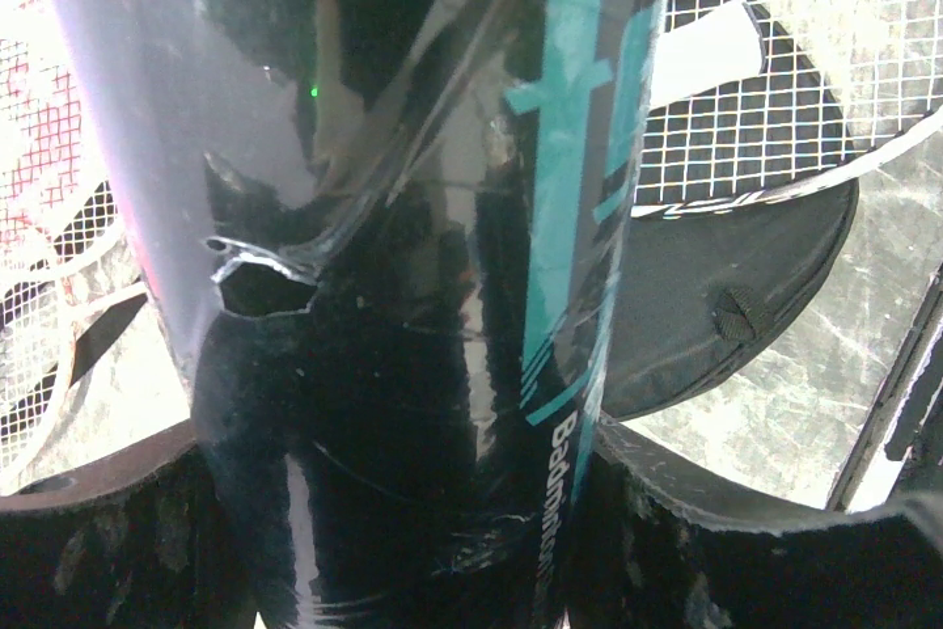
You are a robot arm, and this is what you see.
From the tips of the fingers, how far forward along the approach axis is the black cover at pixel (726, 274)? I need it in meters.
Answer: 0.084 meters.
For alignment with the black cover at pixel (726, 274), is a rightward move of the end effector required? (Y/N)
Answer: Y.
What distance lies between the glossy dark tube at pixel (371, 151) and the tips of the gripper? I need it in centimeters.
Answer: 10.4 centimeters.
